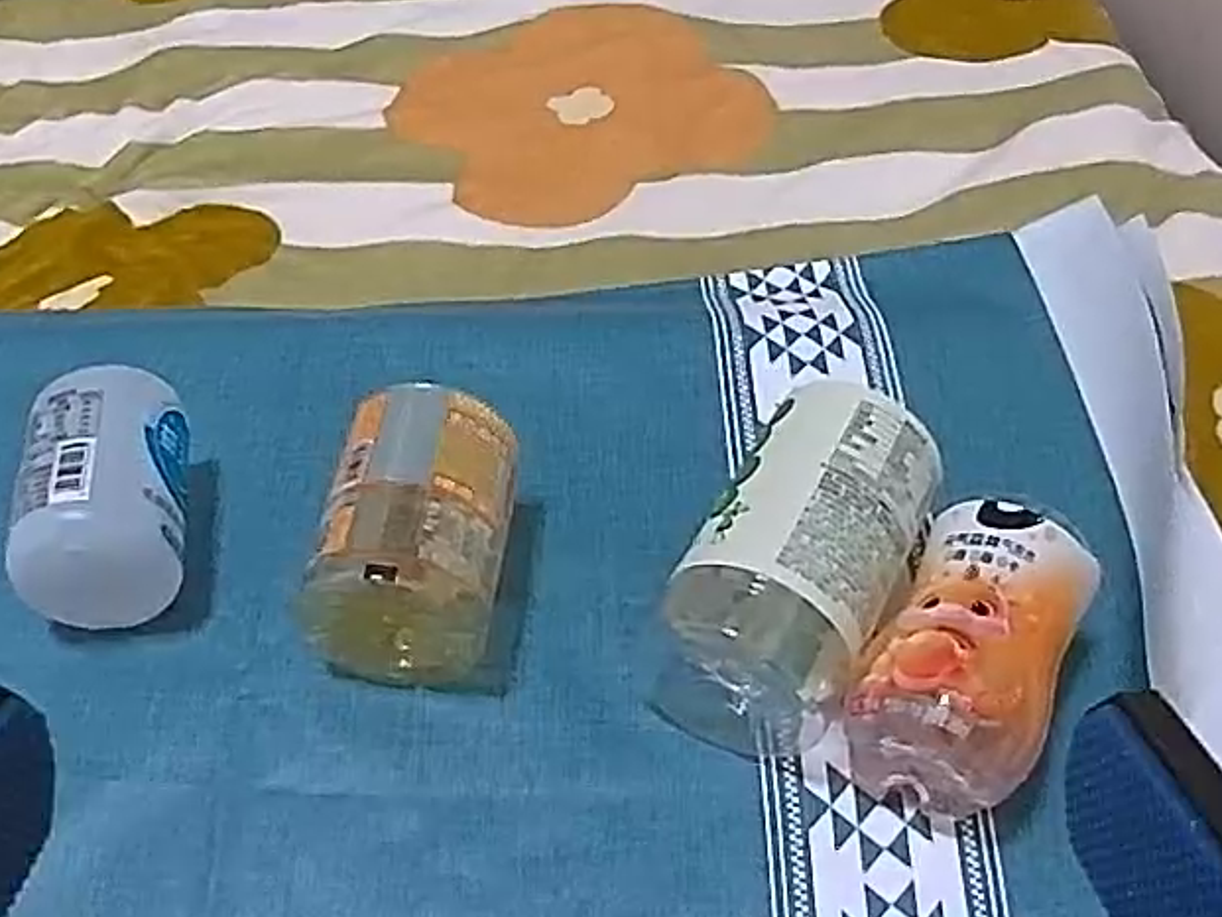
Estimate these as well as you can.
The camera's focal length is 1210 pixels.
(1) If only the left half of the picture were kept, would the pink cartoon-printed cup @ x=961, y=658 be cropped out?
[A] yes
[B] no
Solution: A
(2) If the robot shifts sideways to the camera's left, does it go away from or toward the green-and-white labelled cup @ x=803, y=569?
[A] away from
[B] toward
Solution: A
